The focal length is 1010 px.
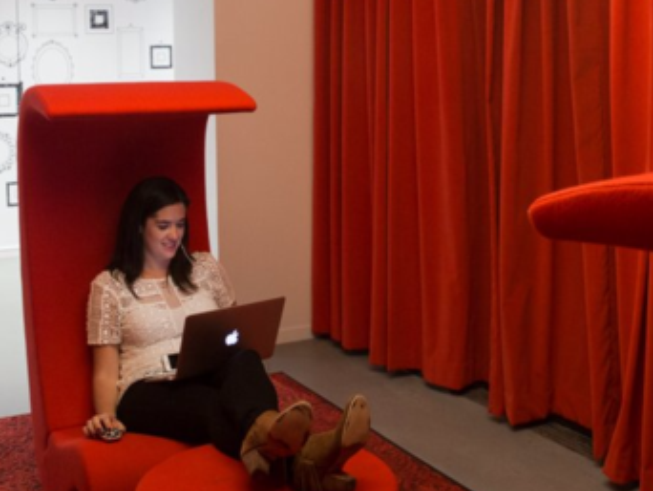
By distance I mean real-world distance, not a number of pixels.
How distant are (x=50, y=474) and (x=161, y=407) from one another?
426 mm

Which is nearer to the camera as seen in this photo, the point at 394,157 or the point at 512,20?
the point at 512,20

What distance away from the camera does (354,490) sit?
227 cm

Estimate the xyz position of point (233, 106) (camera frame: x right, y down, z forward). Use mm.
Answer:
(-253, -381, 2719)

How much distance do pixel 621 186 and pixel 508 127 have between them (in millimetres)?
3087

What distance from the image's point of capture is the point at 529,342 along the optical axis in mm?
3650

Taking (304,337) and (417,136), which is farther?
(304,337)

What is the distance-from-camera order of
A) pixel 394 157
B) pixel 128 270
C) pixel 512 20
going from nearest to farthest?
1. pixel 128 270
2. pixel 512 20
3. pixel 394 157

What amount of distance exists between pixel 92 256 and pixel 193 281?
0.31 meters

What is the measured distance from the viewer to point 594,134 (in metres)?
3.25

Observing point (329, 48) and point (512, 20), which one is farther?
point (329, 48)

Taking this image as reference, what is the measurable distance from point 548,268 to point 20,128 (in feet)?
5.95

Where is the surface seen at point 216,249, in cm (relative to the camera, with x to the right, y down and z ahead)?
(-49, 1, 451)

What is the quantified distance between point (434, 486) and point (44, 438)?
117 cm

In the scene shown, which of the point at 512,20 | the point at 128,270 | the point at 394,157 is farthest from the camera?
the point at 394,157

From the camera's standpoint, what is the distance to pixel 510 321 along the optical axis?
3608mm

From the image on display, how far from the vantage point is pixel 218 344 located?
107 inches

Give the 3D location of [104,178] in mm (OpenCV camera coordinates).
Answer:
(-667, -200, 2984)

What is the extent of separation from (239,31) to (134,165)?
1.48 m

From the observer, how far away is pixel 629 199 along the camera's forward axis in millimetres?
459

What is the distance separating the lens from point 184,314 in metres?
2.91

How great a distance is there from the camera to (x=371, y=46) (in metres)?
4.16

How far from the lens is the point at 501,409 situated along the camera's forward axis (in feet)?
12.2
